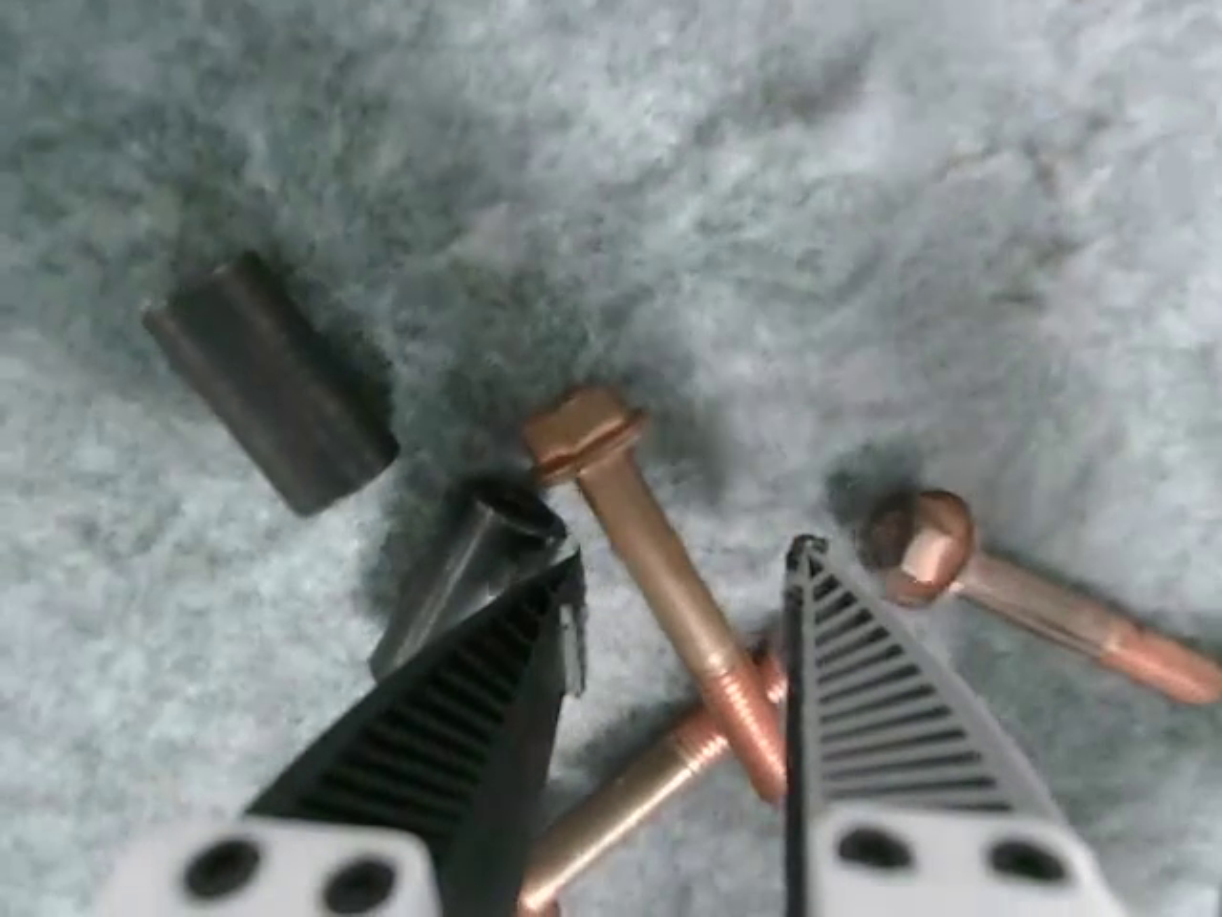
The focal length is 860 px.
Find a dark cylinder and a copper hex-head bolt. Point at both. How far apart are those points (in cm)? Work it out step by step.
Dark cylinder: at (231, 333), depth ≈ 11.1 cm
Copper hex-head bolt: at (919, 535), depth ≈ 12.9 cm
Difference across the image ≈ 9.8 cm
Depth difference = 12.9 - 11.1 = 1.8 cm
Distance = sqrt(difference across the image^2 + depth difference^2) = sqrt(9.8^2 + 1.8^2) = 10.0 cm
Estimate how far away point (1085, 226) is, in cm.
13.3
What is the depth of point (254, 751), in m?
0.140
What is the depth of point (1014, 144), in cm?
12.9
